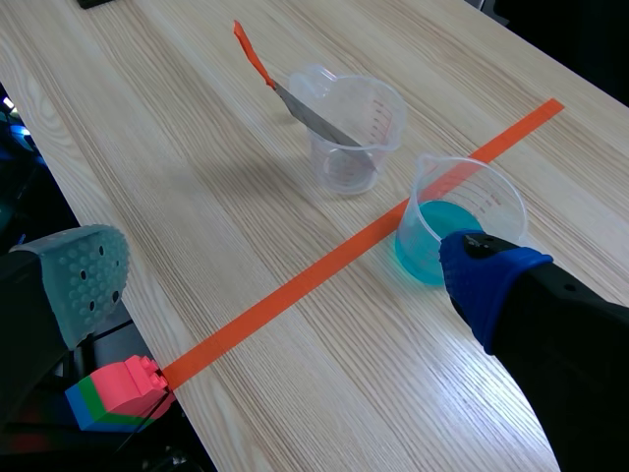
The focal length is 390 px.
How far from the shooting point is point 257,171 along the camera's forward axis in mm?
421

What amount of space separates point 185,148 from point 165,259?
13.6cm

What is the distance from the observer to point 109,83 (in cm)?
47.9

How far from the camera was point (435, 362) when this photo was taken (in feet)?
1.090

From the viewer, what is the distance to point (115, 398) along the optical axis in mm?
297

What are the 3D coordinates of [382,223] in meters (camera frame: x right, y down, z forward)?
(0.064, -0.011, 0.393)

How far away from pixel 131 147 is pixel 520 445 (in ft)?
1.568

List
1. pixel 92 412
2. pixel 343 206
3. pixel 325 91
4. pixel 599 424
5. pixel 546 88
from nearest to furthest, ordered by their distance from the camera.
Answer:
pixel 599 424 < pixel 92 412 < pixel 325 91 < pixel 343 206 < pixel 546 88

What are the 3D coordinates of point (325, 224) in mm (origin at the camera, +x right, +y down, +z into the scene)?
(6, -10, 393)

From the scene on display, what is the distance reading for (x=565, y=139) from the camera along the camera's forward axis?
45.2 centimetres

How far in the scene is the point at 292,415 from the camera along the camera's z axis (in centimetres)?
31.1

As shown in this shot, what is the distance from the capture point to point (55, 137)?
0.438 meters

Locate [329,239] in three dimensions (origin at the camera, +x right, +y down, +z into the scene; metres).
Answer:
(0.009, 0.005, 0.385)

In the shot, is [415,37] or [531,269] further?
[415,37]

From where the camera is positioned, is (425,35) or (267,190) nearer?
(267,190)

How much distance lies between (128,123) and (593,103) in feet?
1.885

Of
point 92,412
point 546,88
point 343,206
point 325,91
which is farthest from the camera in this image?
point 546,88

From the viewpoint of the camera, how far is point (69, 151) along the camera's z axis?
0.429 m

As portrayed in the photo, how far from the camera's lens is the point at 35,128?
443 millimetres

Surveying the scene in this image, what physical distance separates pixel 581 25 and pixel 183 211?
0.613 metres

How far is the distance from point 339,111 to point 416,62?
188mm

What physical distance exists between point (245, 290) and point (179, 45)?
1.199 ft

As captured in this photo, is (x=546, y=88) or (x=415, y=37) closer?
(x=546, y=88)
